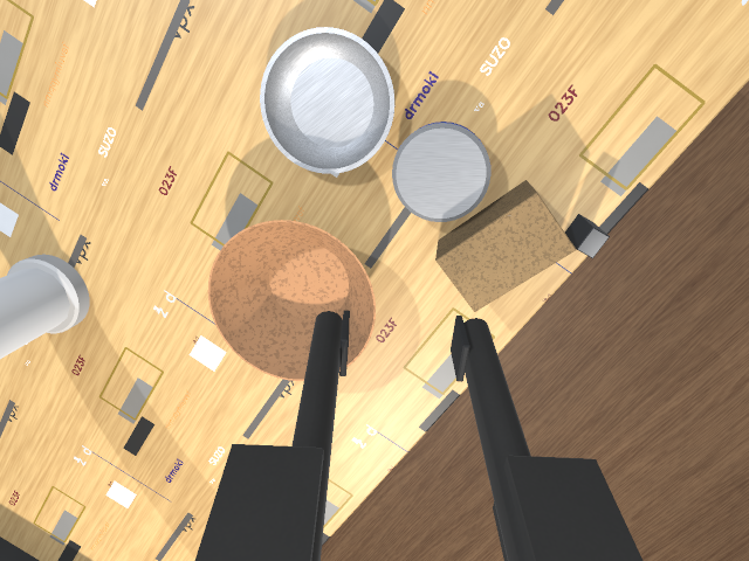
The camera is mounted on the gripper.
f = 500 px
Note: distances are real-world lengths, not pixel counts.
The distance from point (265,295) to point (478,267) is 226 mm.
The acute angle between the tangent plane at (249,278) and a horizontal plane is 57 deg.
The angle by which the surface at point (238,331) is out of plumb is 28 deg.
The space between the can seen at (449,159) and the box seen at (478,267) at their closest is 10 mm.
